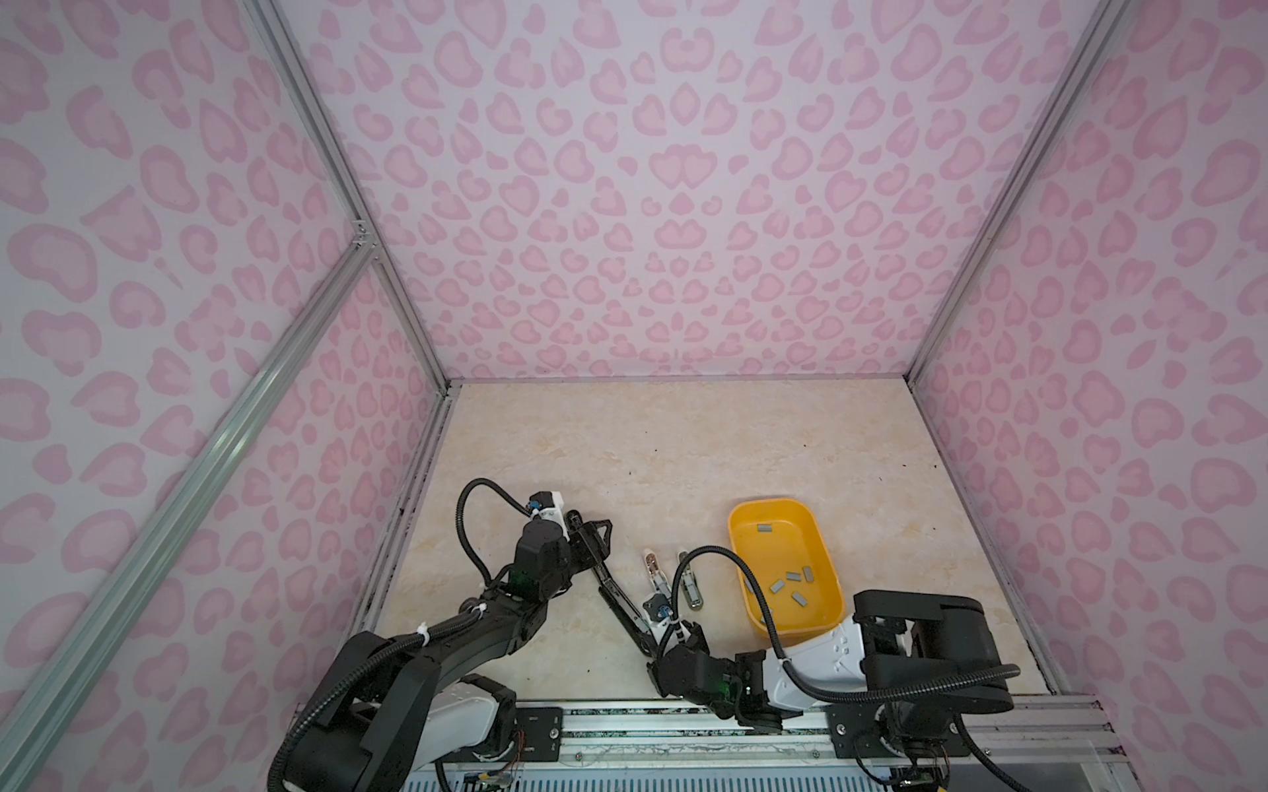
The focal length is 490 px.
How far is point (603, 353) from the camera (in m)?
1.21
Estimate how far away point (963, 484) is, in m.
1.09
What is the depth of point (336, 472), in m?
0.89
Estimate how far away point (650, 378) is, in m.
1.26
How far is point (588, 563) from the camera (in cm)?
79.6
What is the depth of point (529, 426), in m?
1.15
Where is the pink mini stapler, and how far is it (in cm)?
(648, 556), 86.9 cm
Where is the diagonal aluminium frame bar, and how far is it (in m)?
(269, 378), 0.692 m
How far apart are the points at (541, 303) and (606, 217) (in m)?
0.25
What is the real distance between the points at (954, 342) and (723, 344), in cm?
51.9
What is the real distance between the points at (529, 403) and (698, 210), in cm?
58.4
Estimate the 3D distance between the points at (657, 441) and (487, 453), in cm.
38.3
